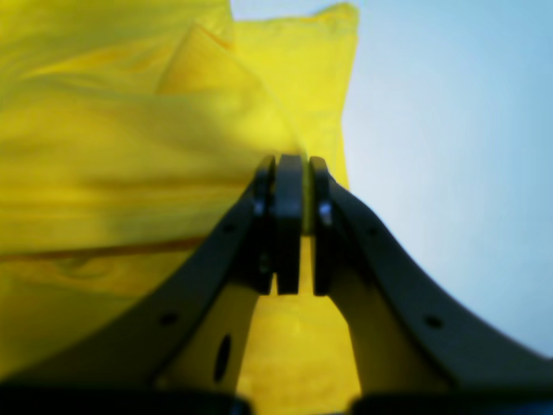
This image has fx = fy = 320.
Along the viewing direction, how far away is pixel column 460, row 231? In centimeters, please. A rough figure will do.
~19cm
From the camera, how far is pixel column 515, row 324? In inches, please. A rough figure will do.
~8in
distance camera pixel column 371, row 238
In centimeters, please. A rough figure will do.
~8cm
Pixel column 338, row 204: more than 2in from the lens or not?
Yes
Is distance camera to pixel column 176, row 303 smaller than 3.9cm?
No
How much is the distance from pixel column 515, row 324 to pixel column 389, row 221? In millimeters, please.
~113mm
